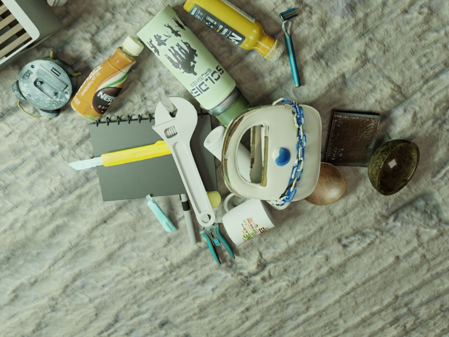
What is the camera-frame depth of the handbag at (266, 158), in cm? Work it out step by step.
Edges: (280, 97), (280, 209)
Real size parallel to the image plane ≈ 20.6 cm
Size in the image = 209 - 97 = 112 px
Focal length ≈ 430 px
Distance = focal length × real size / size in the image = 430 × 20.6 / 112 = 79.1 cm
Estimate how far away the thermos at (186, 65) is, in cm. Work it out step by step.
Edges: (152, 18), (236, 116)
Real size parallel to the image plane ≈ 23.2 cm
Size in the image = √((236 - 152)² + (116 - 18)²) = 129 px
Distance = focal length × real size / size in the image = 430 × 23.2 / 129 = 77.3 cm
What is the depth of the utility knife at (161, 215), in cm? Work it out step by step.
Edges: (145, 196), (173, 232)
Real size parallel to the image plane ≈ 9.4 cm
Size in the image = √((173 - 145)² + (232 - 196)²) = 46 px
Distance = focal length × real size / size in the image = 430 × 9.4 / 46 = 87.9 cm
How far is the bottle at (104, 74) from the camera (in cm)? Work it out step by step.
Edges: (137, 38), (80, 115)
Real size parallel to the image plane ≈ 17.3 cm
Size in the image = √((137 - 80)² + (115 - 38)²) = 96 px
Distance = focal length × real size / size in the image = 430 × 17.3 / 96 = 77.5 cm
